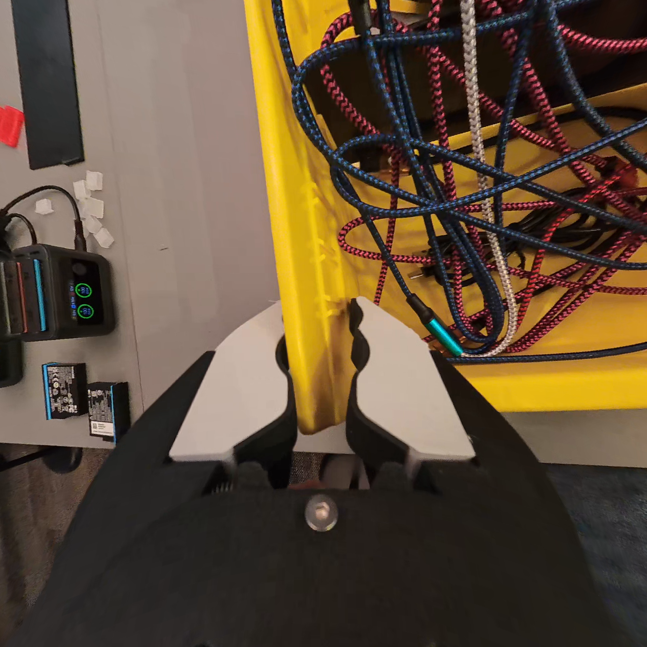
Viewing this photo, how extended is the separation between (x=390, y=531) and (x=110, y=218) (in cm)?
32.4

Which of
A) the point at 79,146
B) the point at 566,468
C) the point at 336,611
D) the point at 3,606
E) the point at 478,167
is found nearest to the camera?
the point at 336,611

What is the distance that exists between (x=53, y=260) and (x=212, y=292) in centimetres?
12.6

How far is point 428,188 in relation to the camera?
0.10 meters

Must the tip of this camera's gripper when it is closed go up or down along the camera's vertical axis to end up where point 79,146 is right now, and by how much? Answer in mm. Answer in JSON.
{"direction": "up", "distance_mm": 156}

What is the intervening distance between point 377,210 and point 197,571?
112 mm

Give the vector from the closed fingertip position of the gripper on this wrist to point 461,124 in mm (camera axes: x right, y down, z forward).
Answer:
(75, -98, 5)

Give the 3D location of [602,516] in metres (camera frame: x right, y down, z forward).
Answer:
(0.167, 0.115, 0.162)

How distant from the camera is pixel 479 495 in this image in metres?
0.06

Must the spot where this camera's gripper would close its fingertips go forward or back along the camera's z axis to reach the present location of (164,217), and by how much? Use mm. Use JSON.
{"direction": "forward", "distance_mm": 82}

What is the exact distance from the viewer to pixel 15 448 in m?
1.34

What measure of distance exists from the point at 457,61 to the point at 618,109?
101 millimetres

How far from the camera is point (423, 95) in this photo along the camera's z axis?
0.13 meters

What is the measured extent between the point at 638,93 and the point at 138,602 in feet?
0.86

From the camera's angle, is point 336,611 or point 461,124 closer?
point 336,611

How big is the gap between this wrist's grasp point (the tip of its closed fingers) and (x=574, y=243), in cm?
13.7

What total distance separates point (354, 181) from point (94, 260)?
236mm

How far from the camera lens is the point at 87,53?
25.0 centimetres

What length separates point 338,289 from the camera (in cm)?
12.9

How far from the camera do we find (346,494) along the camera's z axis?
0.167 ft

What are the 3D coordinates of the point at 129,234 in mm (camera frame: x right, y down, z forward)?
(-168, -77, 235)

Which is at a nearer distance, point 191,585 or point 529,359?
point 191,585

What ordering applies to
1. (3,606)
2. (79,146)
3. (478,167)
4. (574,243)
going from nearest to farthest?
(478,167) < (574,243) < (79,146) < (3,606)

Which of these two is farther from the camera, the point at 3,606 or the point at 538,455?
the point at 3,606

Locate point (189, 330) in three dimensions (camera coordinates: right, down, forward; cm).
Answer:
(-11.0, 0.6, 22.3)

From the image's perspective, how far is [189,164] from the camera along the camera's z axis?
21.6 cm

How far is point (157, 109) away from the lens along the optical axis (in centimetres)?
22.1
